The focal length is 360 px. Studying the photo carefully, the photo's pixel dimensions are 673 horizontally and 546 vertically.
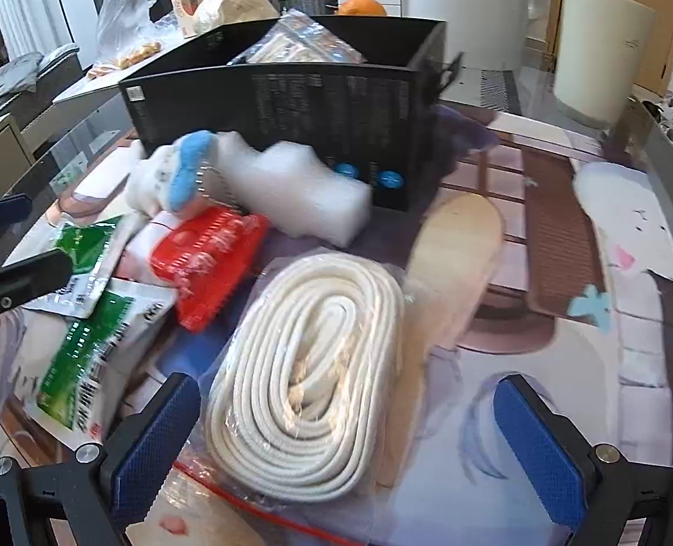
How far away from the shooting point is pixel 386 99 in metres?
0.131

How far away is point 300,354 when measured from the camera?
0.111 metres

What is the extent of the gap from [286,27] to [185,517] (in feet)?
0.938

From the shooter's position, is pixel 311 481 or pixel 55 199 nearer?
pixel 311 481

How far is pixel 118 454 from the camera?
0.207 feet

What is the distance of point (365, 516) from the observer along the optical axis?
3.63 inches

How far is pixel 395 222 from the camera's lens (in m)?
0.169

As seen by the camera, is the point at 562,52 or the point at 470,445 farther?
the point at 562,52

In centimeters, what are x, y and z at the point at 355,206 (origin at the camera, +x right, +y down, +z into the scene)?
(0.8, -2.7, 14.3)

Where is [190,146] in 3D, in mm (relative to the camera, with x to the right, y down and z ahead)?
(-61, -53, 134)

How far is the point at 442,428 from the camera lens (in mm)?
108

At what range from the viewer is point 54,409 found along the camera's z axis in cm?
10.9

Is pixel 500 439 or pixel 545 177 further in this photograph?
pixel 545 177

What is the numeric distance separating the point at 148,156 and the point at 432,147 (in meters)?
0.186

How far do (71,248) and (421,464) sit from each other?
21.1cm

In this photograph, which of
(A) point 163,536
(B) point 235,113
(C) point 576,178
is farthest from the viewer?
(C) point 576,178

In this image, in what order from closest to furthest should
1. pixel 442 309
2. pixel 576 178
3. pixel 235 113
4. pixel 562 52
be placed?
pixel 442 309, pixel 235 113, pixel 576 178, pixel 562 52

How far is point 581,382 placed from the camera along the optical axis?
110 mm

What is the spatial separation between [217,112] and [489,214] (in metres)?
0.149

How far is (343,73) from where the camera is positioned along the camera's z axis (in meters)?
0.127

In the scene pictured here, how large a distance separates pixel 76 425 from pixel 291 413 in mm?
90

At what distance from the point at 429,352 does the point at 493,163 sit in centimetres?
13.5

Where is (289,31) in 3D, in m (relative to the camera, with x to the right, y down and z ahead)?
(-0.034, -0.171, 0.209)
